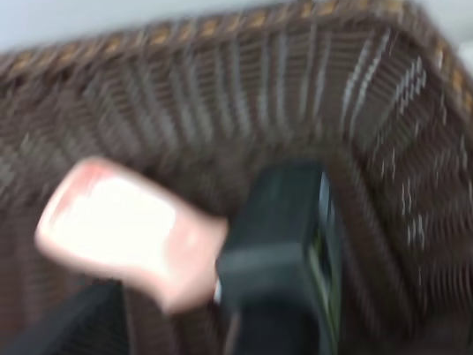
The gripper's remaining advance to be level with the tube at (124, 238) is 14.9 cm.
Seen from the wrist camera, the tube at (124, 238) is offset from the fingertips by 9.0 cm left.
